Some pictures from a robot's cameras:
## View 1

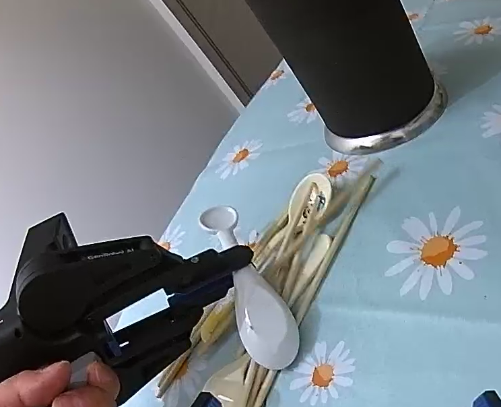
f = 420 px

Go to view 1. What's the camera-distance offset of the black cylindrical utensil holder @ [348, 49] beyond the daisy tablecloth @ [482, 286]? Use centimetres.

8.6

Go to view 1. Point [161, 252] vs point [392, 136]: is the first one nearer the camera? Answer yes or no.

Yes.

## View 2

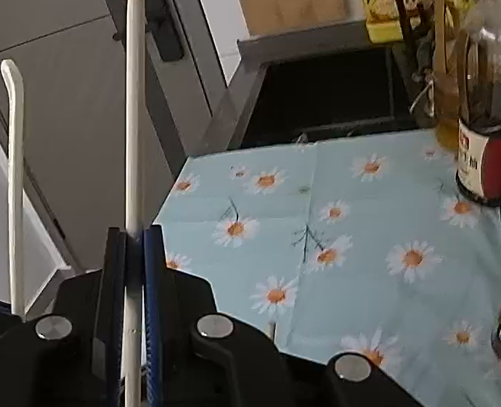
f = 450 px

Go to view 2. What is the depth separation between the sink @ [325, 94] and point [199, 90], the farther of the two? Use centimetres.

19.4

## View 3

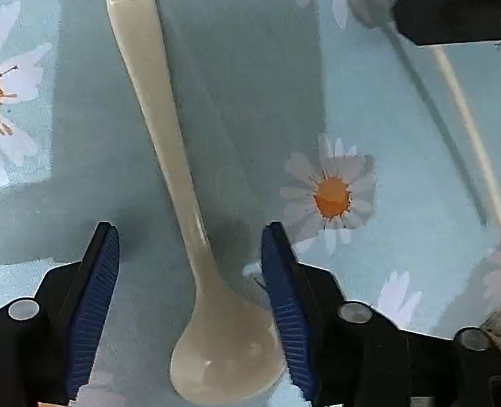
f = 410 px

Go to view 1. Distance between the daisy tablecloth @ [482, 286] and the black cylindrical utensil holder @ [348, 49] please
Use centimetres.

19.0

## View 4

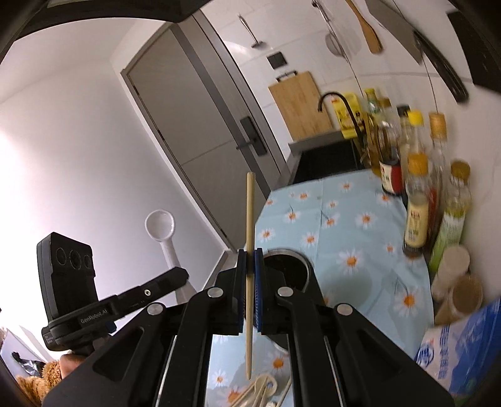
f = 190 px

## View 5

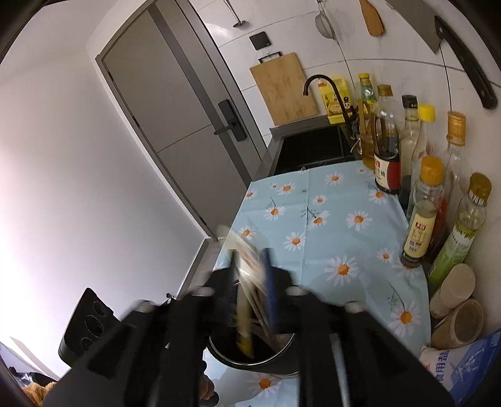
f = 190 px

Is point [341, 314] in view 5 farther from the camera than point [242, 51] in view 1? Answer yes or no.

No.

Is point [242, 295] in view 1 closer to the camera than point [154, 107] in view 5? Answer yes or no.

Yes.

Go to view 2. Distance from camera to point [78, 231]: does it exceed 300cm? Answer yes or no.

No.

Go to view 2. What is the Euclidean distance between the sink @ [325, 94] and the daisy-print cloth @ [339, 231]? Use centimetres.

59.7

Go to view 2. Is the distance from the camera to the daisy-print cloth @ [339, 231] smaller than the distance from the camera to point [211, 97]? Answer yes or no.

Yes.

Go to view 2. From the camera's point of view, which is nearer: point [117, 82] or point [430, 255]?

point [430, 255]

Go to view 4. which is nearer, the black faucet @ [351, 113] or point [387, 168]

point [387, 168]

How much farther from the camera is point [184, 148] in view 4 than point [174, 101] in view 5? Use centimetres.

37.5

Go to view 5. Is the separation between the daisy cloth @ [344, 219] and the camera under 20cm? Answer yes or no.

No.

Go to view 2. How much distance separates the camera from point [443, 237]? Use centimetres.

48.0

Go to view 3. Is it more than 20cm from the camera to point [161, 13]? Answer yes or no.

No.

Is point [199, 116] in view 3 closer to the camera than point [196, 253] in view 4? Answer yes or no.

Yes.

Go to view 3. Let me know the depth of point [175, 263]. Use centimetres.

13.5

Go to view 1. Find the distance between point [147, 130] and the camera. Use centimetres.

166.1

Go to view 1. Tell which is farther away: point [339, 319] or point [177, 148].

point [177, 148]

